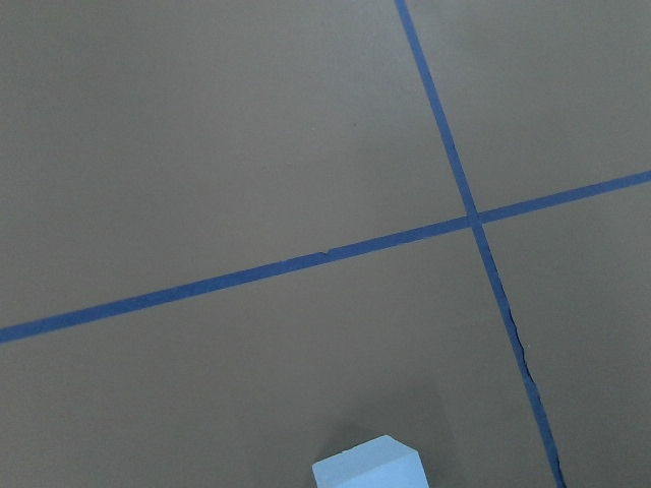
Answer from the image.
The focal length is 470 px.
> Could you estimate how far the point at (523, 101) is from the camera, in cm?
Approx. 45.5 cm.
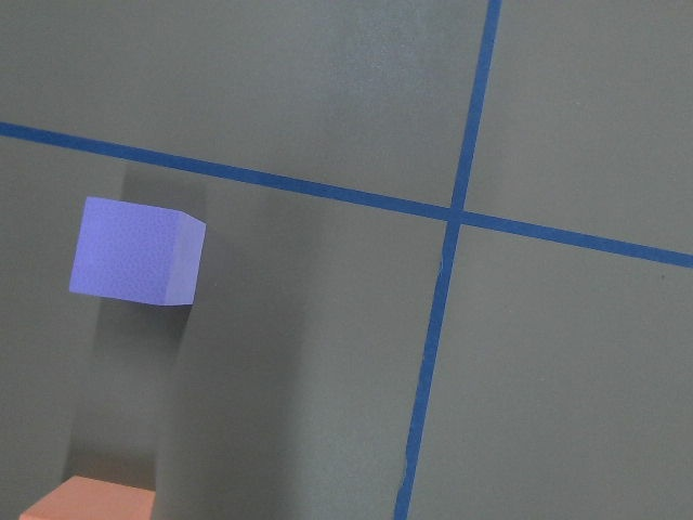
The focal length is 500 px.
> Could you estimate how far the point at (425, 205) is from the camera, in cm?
Approx. 37.9 cm.
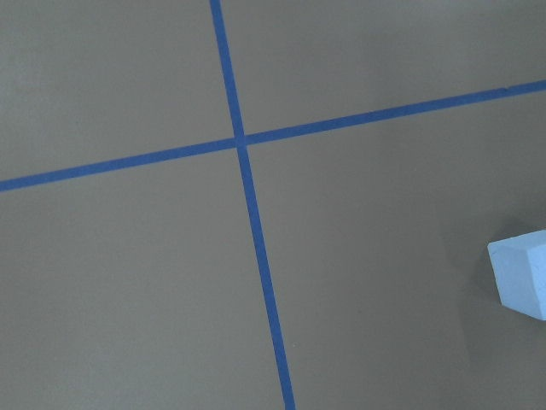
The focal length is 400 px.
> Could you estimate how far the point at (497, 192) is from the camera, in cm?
Approx. 39.6 cm.
